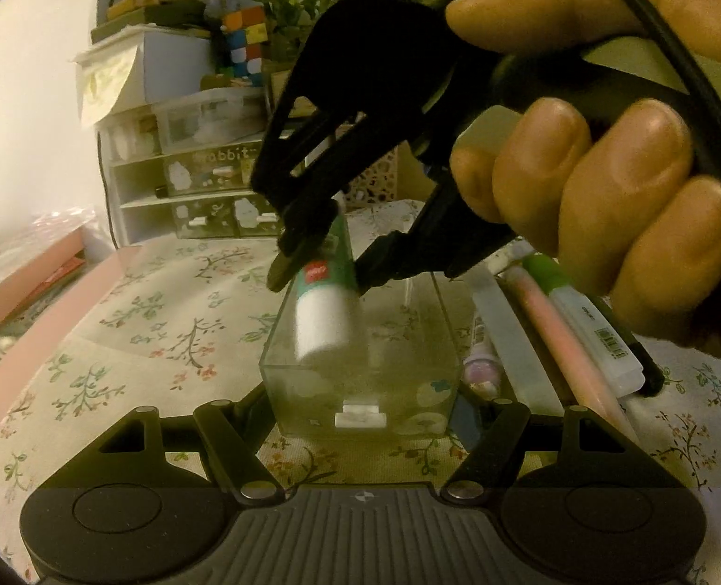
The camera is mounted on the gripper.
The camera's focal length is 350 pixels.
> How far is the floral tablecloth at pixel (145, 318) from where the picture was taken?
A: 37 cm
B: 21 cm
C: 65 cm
B: 21 cm
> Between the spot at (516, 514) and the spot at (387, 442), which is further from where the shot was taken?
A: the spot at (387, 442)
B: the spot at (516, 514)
A: the spot at (387, 442)
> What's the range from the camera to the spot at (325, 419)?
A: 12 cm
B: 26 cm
A: 12 cm
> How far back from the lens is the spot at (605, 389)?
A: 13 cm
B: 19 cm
A: 13 cm
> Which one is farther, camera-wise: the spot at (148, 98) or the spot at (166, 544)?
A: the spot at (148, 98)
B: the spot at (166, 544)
A: the spot at (148, 98)
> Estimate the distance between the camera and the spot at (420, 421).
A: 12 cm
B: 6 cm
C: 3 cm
A: 12 cm
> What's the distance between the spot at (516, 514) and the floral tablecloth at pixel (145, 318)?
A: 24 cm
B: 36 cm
A: 24 cm
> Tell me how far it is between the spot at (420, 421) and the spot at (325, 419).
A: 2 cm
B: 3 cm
B: 3 cm
